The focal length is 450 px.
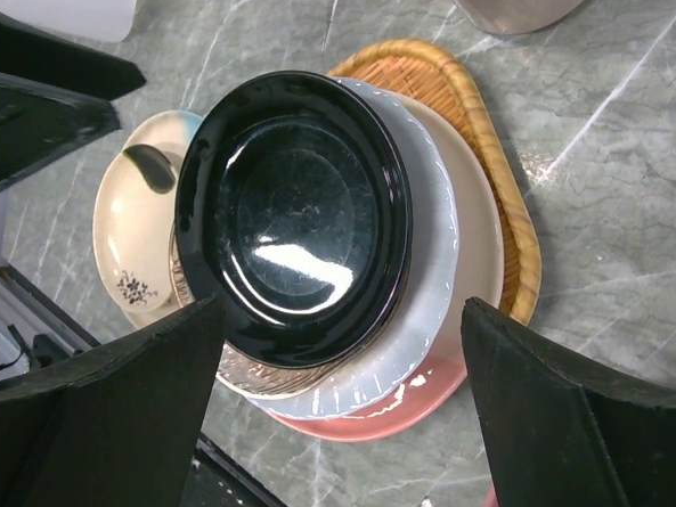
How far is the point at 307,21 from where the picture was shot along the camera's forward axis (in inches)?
12.81

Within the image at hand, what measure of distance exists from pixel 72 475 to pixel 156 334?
0.037 metres

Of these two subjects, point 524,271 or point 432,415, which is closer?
point 524,271

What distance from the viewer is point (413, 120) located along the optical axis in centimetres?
20.9

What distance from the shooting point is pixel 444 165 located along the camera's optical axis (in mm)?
199

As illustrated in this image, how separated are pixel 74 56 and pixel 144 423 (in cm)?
20.2

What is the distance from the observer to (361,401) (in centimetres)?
21.2

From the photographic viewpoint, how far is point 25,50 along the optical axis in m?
0.198

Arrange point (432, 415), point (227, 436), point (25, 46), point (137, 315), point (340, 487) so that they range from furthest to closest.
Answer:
1. point (137, 315)
2. point (227, 436)
3. point (340, 487)
4. point (432, 415)
5. point (25, 46)

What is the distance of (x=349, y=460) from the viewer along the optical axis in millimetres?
310

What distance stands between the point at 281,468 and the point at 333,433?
12.1cm

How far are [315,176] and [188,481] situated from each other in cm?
33.1

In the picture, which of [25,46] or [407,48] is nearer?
[25,46]

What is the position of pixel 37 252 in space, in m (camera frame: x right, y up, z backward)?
(-0.391, 0.002, -0.594)

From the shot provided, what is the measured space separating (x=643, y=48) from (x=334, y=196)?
6.49 inches

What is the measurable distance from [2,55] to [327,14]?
0.660 feet

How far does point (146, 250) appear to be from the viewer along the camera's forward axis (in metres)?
0.425

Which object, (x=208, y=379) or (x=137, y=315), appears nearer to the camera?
(x=208, y=379)

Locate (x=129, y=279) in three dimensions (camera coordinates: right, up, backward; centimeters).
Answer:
(-19.9, -2.5, -43.4)

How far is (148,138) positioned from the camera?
1.381ft

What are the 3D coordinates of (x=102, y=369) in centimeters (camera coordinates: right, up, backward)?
(-4.4, -2.2, -8.6)

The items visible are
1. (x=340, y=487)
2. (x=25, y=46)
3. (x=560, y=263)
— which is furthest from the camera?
(x=340, y=487)

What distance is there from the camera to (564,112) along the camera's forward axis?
0.745 ft
